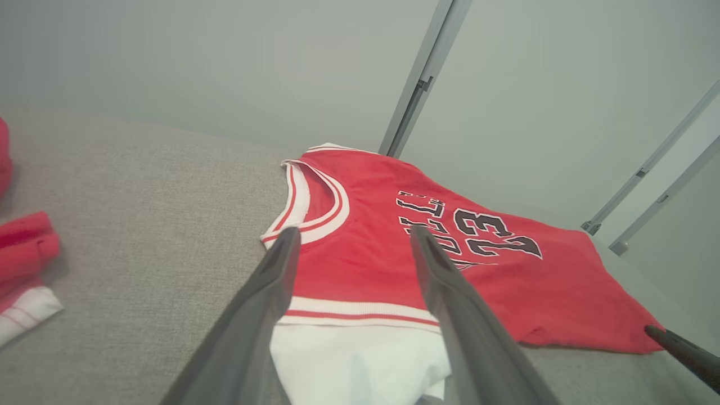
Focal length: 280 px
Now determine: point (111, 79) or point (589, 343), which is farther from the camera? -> point (111, 79)
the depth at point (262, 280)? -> 8.1 cm
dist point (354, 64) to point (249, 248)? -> 51.4 cm
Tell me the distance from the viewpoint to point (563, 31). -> 63.3 cm
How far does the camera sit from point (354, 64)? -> 57.8 cm
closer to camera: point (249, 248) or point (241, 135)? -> point (249, 248)
